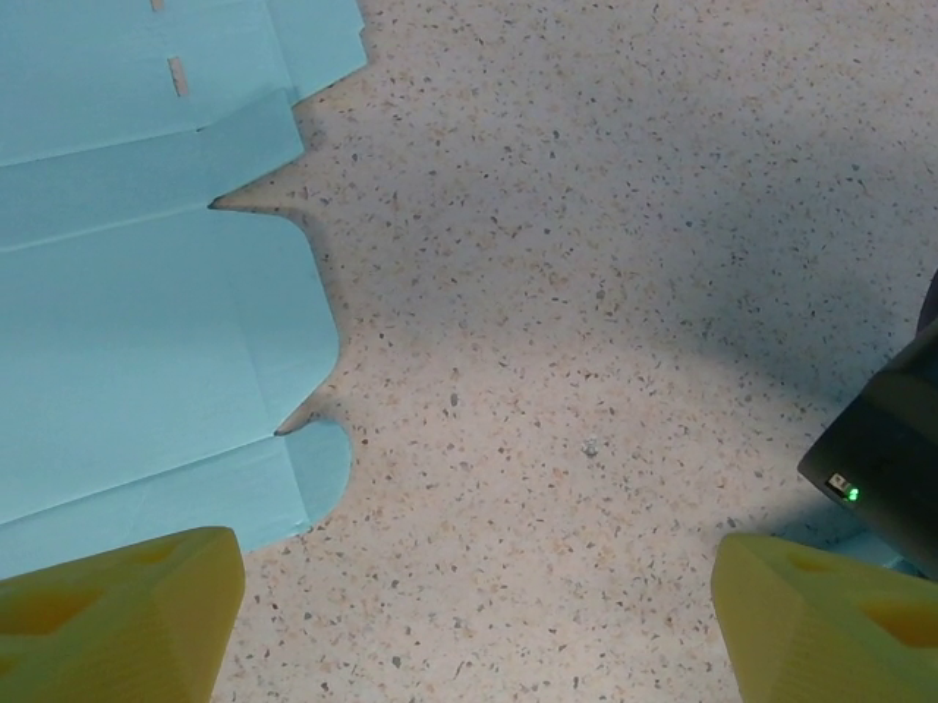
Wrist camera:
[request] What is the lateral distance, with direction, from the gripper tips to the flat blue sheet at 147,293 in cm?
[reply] About 13.5 centimeters left.
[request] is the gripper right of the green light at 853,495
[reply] No
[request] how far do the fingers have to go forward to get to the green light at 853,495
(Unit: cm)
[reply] 5.5 centimeters ahead.
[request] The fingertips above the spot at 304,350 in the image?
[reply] No.
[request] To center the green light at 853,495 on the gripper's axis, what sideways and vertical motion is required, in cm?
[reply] The alignment correction needed for the green light at 853,495 in the gripper frame is 10.3 centimeters right and 3.3 centimeters down.
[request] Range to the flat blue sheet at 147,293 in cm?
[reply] The flat blue sheet at 147,293 sits about 23.0 centimeters away.
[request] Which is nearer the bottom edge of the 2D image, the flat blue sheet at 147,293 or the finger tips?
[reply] The finger tips are closer to the bottom edge than the flat blue sheet at 147,293.
